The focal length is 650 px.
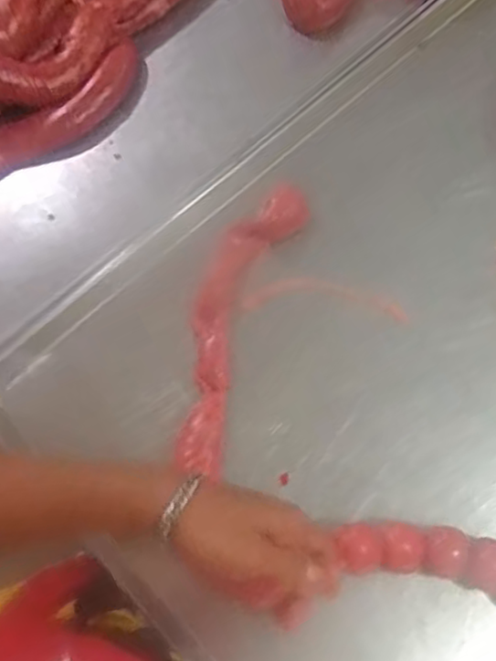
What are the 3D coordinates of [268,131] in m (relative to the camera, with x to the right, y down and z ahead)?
(0.019, -0.181, 0.603)

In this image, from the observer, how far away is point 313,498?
49.2cm

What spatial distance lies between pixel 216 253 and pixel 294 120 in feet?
0.497

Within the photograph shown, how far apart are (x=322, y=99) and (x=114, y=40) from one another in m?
0.207

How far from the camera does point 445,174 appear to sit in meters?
0.586

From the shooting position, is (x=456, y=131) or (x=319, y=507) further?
(x=456, y=131)

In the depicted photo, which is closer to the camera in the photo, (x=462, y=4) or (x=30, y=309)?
(x=30, y=309)

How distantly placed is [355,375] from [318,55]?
326 mm

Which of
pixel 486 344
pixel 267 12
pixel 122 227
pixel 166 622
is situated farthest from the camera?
pixel 267 12

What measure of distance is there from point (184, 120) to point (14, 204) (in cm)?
17.5

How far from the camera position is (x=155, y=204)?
1.951 ft

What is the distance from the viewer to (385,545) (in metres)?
0.446

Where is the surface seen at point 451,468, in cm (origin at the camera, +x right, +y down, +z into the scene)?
(16.0, 10.9, 49.4)

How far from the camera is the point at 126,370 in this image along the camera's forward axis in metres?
0.535

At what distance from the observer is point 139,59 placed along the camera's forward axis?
25.58 inches

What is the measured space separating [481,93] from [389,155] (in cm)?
11.3

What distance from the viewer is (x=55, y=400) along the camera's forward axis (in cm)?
52.9

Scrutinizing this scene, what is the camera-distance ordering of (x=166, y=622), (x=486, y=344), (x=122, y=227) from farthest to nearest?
(x=122, y=227) → (x=486, y=344) → (x=166, y=622)

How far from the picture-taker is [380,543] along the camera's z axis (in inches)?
17.55

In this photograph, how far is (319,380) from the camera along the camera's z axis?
526 millimetres

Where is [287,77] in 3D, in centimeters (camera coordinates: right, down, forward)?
(3.9, -24.1, 63.5)

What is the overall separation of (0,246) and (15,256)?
0.017m

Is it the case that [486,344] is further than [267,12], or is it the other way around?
[267,12]
